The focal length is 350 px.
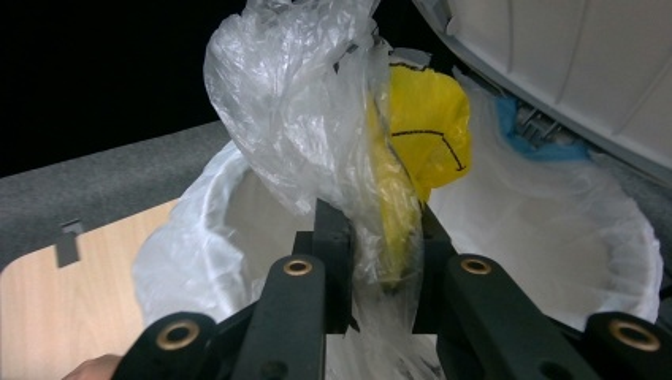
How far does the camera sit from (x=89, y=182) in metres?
1.23

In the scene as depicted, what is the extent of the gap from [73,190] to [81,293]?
106.9 cm

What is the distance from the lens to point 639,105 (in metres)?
0.15

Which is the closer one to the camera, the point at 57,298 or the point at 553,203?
the point at 553,203

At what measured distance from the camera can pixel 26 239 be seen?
108.5 cm

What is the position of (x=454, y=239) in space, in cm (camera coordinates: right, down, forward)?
(10.0, 4.3, 29.1)

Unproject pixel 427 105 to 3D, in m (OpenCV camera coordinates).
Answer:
(0.025, -0.023, 0.093)

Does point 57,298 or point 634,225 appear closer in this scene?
point 634,225

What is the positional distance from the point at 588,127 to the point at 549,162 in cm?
2.6

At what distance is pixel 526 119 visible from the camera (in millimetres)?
206

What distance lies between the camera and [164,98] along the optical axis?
1162mm

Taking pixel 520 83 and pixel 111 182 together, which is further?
pixel 111 182

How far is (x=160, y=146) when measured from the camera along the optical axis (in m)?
1.36

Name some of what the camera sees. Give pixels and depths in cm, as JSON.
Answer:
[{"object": "yellow wrapper", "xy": [423, 130], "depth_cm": 9.4}]

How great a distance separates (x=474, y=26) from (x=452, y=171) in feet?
0.43

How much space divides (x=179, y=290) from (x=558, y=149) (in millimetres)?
213

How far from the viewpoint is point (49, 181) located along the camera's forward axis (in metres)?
1.23

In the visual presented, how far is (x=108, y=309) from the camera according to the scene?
362mm
